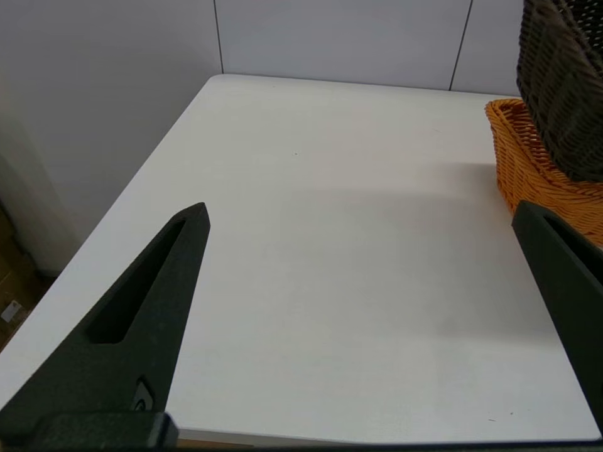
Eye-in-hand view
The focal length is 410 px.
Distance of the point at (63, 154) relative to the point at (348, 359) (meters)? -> It comes to 0.813 m.
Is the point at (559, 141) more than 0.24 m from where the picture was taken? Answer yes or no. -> yes
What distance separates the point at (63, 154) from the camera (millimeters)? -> Somewhere near 877 mm.
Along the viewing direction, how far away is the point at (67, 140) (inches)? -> Approximately 33.5 in.
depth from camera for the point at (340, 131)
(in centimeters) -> That's 57.6 cm.
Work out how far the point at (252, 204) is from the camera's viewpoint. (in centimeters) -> It's 44.6 cm away.
